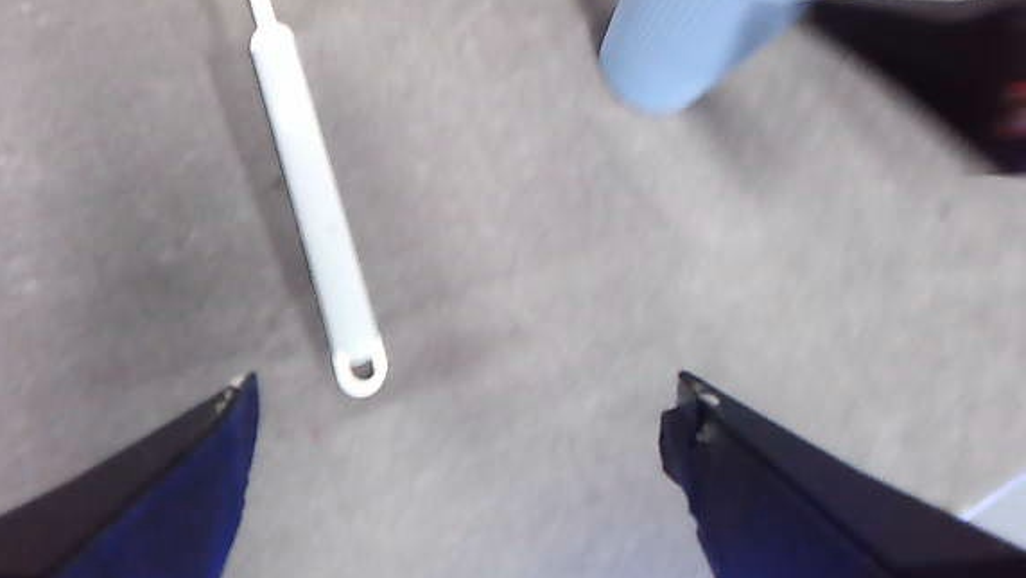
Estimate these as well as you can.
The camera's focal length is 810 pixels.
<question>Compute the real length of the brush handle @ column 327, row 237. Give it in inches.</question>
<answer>Approx. 6.9 inches.</answer>
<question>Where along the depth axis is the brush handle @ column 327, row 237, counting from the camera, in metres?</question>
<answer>Approx. 0.334 metres.</answer>
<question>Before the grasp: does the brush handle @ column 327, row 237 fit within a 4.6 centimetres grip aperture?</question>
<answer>Yes.</answer>
